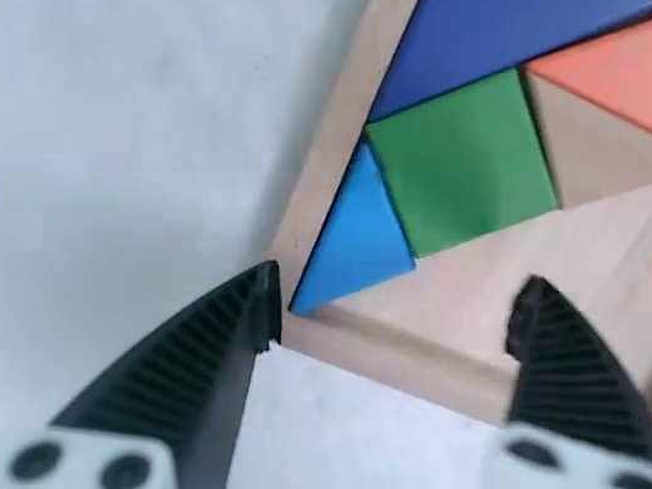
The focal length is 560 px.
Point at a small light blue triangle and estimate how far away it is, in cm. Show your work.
Position in the image: (358, 229)
Edges: (324, 225), (415, 263)
Size in the image = √((415 - 324)² + (263 - 225)²) = 99 px
Physical size ≈ 2.7 cm
Distance = focal length × physical size / size in the image = 560 × 2.7 / 99 = 15.3 cm
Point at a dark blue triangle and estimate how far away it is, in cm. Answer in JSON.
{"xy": [512, 8], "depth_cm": 14.0}
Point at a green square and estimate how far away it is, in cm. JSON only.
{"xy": [462, 161], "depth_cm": 14.6}
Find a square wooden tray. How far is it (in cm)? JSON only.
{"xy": [361, 62], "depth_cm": 14.6}
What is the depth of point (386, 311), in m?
0.166
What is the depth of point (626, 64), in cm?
13.6
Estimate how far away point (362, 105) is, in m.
0.148
